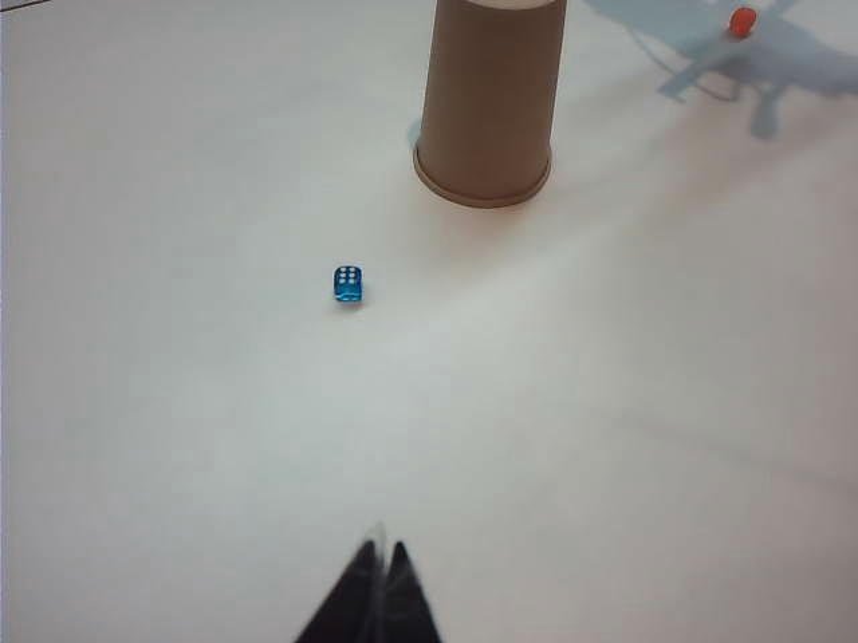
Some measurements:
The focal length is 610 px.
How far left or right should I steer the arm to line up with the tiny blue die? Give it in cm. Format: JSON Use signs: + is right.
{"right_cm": -3.3}
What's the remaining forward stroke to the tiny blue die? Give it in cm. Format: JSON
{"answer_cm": 17.3}
